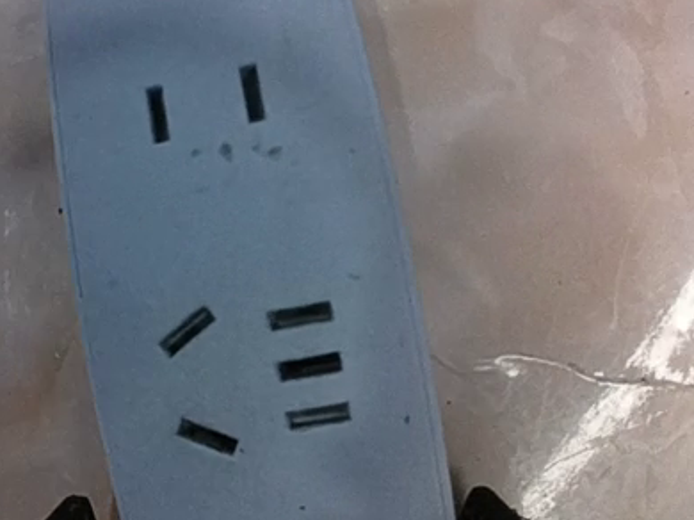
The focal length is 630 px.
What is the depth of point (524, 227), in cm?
10.0
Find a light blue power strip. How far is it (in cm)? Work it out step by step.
Position in the image: (234, 195)
Edges: (69, 250), (395, 189)
Apparent size = sqrt((395 - 69)^2 + (250 - 189)^2) = 332 px
Physical size ≈ 4.2 cm
Depth = focal length * physical size / apparent size = 630 * 4.2 / 332 = 8.0 cm
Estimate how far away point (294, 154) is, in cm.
7.9
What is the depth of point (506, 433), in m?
0.097
